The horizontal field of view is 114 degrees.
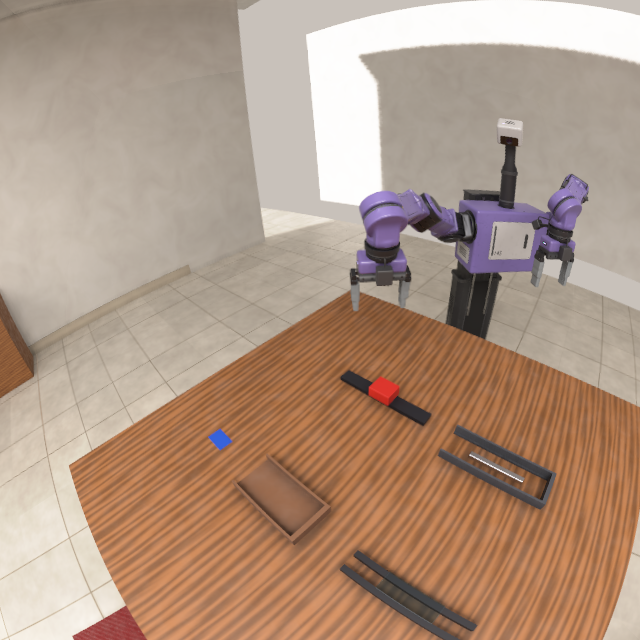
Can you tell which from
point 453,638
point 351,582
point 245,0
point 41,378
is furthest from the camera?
point 245,0

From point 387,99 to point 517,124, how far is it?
4.606 meters

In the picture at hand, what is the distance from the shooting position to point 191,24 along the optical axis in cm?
237.1

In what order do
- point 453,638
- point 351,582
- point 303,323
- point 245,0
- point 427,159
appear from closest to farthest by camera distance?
point 453,638, point 351,582, point 303,323, point 245,0, point 427,159

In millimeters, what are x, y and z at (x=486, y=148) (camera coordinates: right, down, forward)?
(2345, -2415, 3686)

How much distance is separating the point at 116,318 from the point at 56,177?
5.354 feet

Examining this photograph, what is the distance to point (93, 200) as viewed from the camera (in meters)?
2.568

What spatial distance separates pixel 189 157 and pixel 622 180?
17.421 ft

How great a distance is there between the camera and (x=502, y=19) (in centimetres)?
242.2

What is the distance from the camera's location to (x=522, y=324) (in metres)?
2.357

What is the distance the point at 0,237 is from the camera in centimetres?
192.7

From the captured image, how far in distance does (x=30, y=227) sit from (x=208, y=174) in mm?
2129

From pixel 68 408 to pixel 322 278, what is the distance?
265.3 centimetres

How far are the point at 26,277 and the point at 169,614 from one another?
3.412 m

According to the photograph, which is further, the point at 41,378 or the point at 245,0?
the point at 245,0

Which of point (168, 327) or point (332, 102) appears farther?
point (332, 102)

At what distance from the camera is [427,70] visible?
3601mm

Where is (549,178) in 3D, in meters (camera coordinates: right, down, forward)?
(3.050, -1.881, 3.246)

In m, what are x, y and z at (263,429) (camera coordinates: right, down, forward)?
(-0.135, 0.262, 0.735)

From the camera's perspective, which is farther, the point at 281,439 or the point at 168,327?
the point at 168,327

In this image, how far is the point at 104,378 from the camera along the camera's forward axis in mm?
2186

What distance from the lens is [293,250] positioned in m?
4.036

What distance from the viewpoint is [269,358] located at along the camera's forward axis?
0.958m
